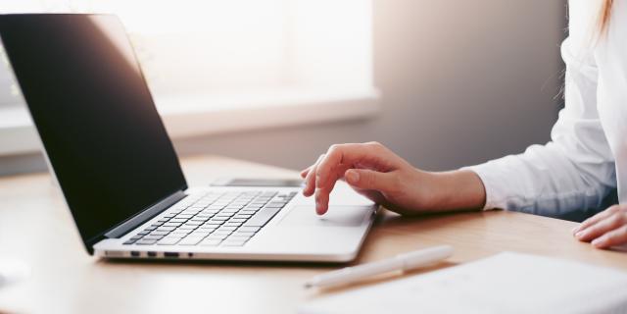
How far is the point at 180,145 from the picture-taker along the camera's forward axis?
145 centimetres

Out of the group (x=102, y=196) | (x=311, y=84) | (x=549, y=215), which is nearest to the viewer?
(x=102, y=196)

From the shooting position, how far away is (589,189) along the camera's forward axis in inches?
40.1

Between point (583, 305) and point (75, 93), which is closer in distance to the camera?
point (583, 305)

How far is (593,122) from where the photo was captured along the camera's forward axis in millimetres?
1041

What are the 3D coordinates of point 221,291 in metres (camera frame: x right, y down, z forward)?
(-0.08, 0.11, 0.60)

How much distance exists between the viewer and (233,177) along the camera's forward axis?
1.14m

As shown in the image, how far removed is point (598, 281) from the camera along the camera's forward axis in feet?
1.73

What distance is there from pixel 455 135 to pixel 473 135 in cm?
6

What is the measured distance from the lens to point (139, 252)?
2.26 ft

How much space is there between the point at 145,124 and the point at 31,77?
22 centimetres

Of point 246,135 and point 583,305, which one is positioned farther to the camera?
point 246,135

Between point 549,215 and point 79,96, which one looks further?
point 549,215

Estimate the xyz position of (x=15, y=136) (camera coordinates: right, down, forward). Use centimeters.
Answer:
(-53, -4, 127)

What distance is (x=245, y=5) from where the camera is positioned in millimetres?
1832

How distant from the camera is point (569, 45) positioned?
3.49ft

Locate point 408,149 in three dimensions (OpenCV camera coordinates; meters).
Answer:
(0.23, -0.02, 1.75)

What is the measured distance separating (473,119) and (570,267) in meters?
1.28

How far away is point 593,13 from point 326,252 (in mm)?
564

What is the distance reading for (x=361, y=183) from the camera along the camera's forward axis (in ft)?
2.61

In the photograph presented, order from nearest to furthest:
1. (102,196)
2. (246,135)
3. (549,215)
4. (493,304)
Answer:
(493,304) → (102,196) → (549,215) → (246,135)

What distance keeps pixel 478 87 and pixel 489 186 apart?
985 millimetres

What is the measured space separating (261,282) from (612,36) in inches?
24.4
